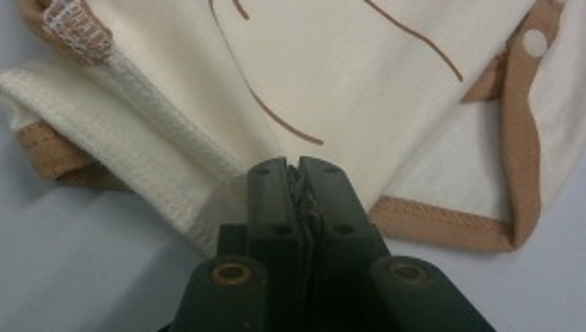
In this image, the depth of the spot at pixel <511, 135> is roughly 140 millimetres.
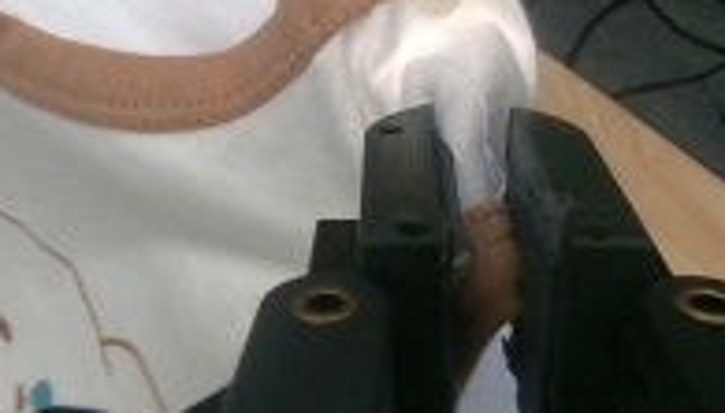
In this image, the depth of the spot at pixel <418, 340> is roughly 77 millimetres.
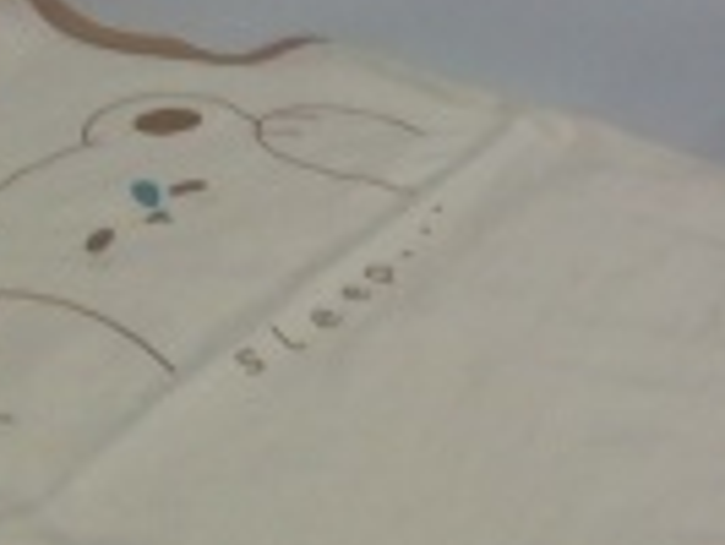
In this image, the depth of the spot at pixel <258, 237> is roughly 354 millimetres.
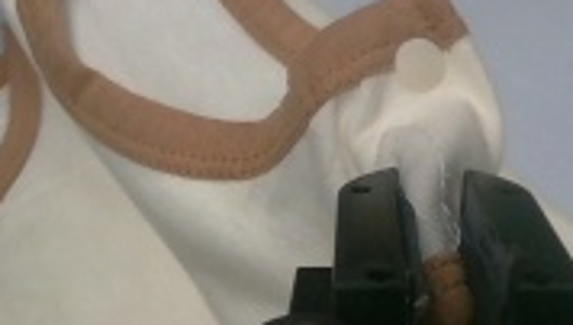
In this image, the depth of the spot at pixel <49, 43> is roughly 164 millimetres.
